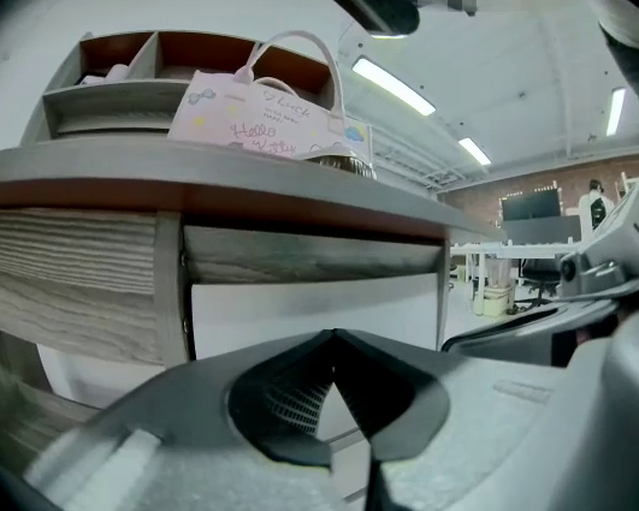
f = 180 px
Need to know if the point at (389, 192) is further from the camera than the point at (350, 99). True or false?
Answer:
false
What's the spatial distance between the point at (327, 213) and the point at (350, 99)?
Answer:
about 3.058 meters
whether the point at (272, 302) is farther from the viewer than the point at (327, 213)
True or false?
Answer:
true
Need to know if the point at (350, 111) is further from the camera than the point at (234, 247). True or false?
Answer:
true
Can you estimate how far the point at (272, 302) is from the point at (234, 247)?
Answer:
about 0.043 meters
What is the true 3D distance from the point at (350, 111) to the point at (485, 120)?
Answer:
about 2.391 meters
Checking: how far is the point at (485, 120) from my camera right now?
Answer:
about 1.884 meters
